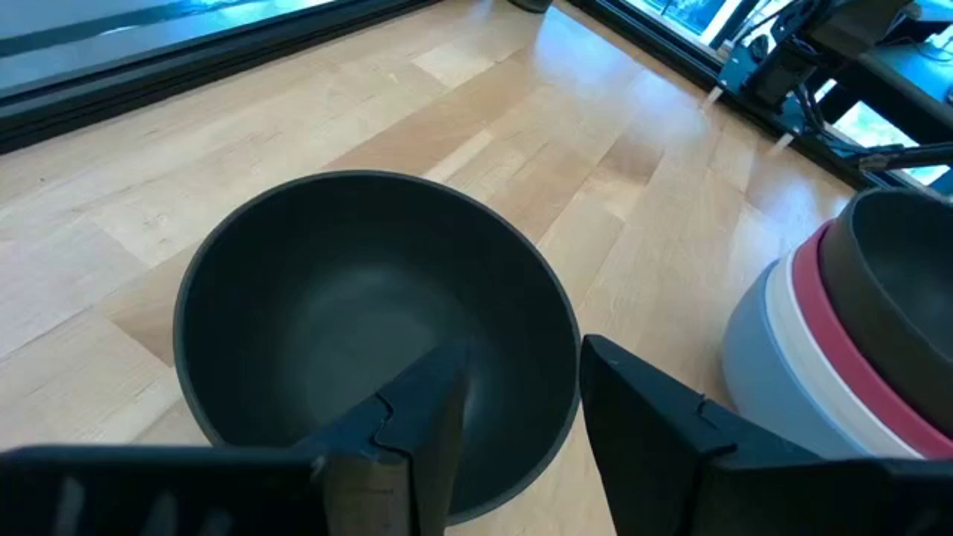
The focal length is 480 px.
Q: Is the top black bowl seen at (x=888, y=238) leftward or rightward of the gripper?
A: right
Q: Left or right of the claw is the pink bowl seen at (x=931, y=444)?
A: right
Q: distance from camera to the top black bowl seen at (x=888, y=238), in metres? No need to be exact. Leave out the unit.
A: 0.30
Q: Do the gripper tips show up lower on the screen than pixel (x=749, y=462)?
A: no
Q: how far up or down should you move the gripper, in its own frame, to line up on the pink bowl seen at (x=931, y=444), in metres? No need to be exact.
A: down: 0.08
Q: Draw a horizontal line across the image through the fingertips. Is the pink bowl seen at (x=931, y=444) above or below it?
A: below
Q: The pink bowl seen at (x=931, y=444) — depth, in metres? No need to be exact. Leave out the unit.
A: 0.21
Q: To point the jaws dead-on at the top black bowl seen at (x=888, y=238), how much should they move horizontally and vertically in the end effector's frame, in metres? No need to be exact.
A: right: 0.25; down: 0.03
